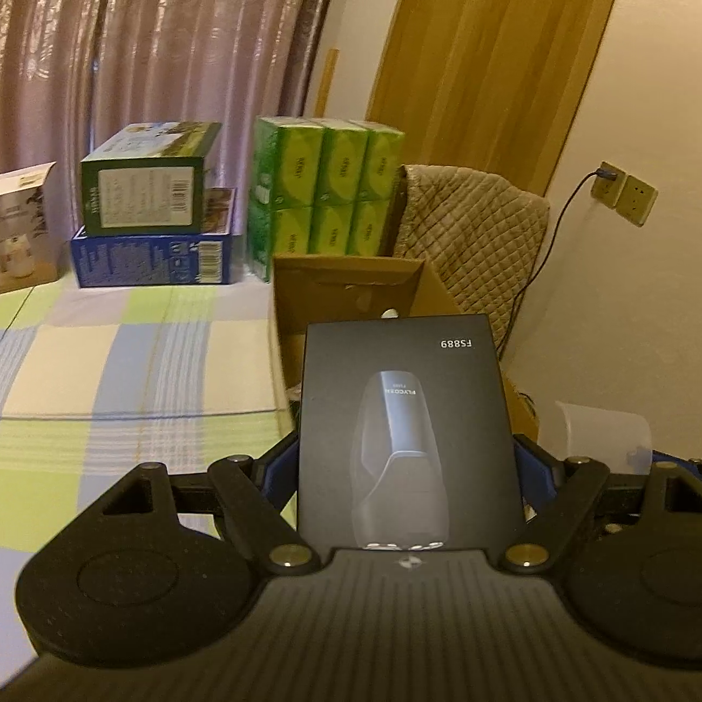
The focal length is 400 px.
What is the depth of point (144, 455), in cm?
35.1
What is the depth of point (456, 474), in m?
0.13
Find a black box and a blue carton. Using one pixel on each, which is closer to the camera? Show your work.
Black box: at (406, 442), depth ≈ 13.4 cm
Blue carton: at (121, 259), depth ≈ 50.5 cm
Comparison: 13.4 < 50.5
Closer to the camera: black box
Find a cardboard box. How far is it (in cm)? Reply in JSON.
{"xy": [142, 181], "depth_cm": 45.1}
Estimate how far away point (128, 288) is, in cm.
53.7
